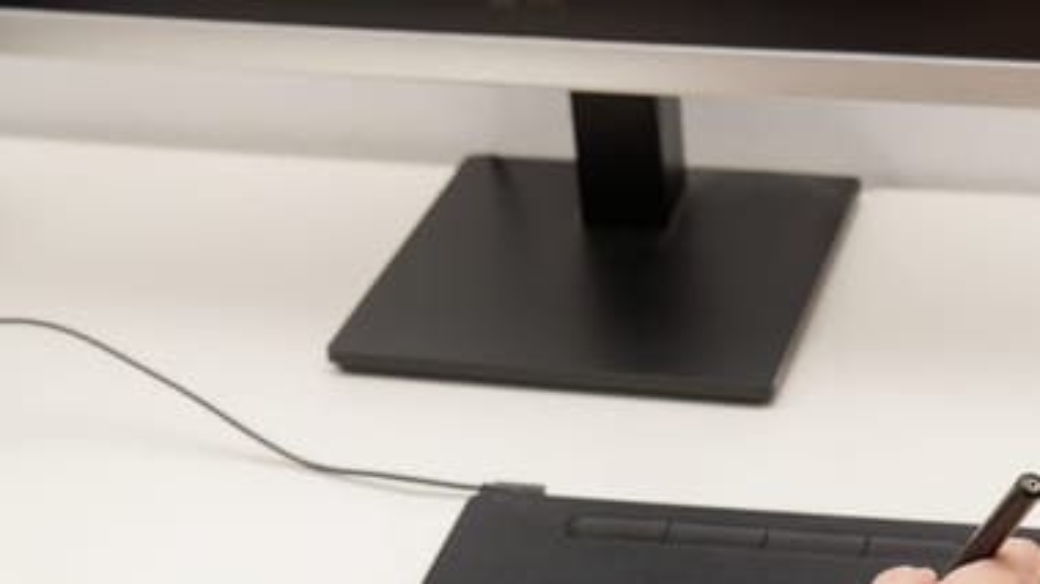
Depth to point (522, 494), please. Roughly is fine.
102 cm

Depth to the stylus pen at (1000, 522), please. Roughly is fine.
89 cm

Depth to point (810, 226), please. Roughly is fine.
114 cm

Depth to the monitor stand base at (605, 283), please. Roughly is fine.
111 cm

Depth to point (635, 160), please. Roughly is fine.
113 cm

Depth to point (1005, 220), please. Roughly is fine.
115 cm

